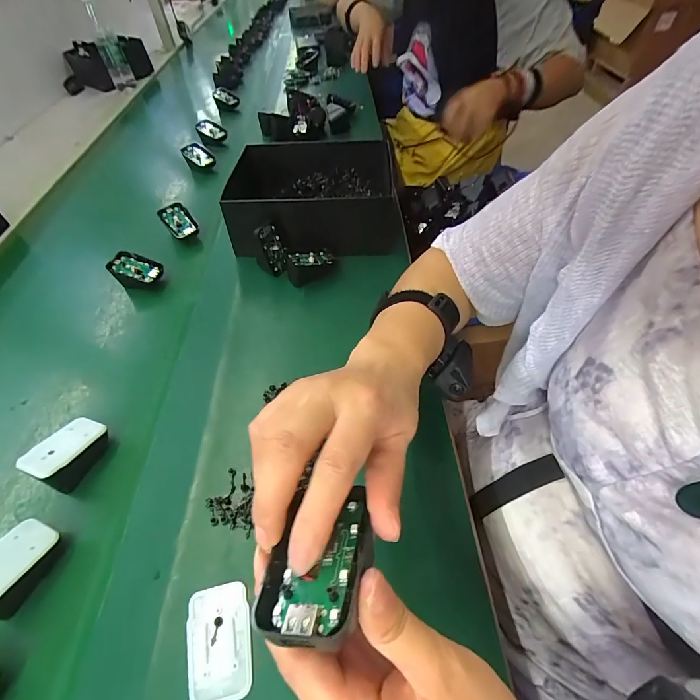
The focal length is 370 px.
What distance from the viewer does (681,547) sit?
0.18 m

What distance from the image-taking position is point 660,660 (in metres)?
0.26

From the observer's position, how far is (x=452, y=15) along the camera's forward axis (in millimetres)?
765

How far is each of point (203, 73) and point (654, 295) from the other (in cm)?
155.9

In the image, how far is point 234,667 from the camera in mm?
246

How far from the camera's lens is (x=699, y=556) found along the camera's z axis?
17.5 cm

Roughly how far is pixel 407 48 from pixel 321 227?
0.71m

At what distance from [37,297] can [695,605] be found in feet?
2.94

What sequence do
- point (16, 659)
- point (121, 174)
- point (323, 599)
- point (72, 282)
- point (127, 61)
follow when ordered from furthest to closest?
1. point (127, 61)
2. point (121, 174)
3. point (72, 282)
4. point (16, 659)
5. point (323, 599)

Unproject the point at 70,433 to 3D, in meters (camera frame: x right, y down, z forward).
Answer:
(-0.273, 0.082, 0.343)

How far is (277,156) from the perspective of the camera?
0.59 m

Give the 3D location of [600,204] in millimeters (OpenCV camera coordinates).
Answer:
(145, -84, 230)

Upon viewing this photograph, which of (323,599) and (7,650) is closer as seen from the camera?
(323,599)

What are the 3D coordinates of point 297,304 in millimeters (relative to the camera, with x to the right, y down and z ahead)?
(-72, -60, 495)

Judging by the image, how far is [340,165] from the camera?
24.22 inches

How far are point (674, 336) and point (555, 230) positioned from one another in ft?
0.33

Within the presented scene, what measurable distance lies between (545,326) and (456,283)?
99 millimetres

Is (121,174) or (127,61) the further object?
(127,61)

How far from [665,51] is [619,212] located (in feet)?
7.10

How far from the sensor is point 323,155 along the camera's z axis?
60.0cm

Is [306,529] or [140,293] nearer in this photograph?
[306,529]

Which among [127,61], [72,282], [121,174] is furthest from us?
[127,61]

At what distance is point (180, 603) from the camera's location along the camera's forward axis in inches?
10.86
